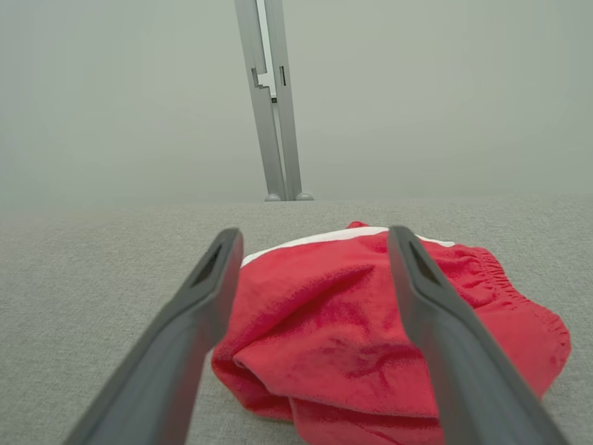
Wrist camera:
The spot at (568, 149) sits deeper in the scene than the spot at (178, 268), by 30.0cm.
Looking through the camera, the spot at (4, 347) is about 28.2cm away.
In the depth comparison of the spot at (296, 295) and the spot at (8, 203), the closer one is the spot at (296, 295).
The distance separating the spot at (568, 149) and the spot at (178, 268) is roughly 70.3cm.
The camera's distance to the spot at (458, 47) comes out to 59.5cm.
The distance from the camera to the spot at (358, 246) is 18.4cm.
